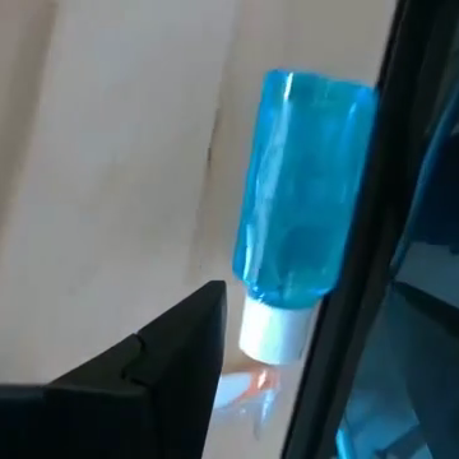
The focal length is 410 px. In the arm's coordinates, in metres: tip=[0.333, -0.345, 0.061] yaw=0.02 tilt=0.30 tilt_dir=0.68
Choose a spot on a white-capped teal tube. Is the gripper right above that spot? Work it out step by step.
White-capped teal tube: pixel (318, 109)
Spot straight below the gripper: (282, 283)
Offset right in the image: about 0.010 m
Offset up in the image: about 0.052 m
Image right, in the arm's axes = (cos(yaw), sin(yaw)) = (cos(0.02), sin(0.02)) = (1.000, 0.020)
Image up, in the arm's axes = (-sin(yaw), cos(yaw)) = (-0.020, 1.000)
Move = offset right * image right + offset up * image up = 0.010 * (1.000, 0.020) + 0.052 * (-0.020, 1.000) = (0.009, 0.052) m
New position = tip + move = (0.333, -0.345) + (0.009, 0.052) = (0.342, -0.293) m
Length of the move = sqrt(0.009^2 + 0.052^2) = 0.053 m
Lined up (within 0.02 m)? 0.053 >= 0.02, so no
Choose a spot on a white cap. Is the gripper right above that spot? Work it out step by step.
White cap: pixel (276, 329)
Spot straight below the gripper: (282, 283)
Offset right in the image: about -0.001 m
Offset up in the image: about -0.018 m
Image right, in the arm's axes = (cos(yaw), sin(yaw)) = (cos(0.02), sin(0.02)) = (1.000, 0.020)
Image up, in the arm's axes = (-sin(yaw), cos(yaw)) = (-0.020, 1.000)
Move = offset right * image right + offset up * image up = -0.001 * (1.000, 0.020) + (-0.018) * (-0.020, 1.000) = (-0.001, -0.018) m
New position = tip + move = (0.333, -0.345) + (-0.001, -0.018) = (0.332, -0.363) m
Length of the move = sqrt((-0.001)^2 + (-0.018)^2) = 0.018 m
Lined up (within 0.02 m)? 0.018 < 0.02, so yes
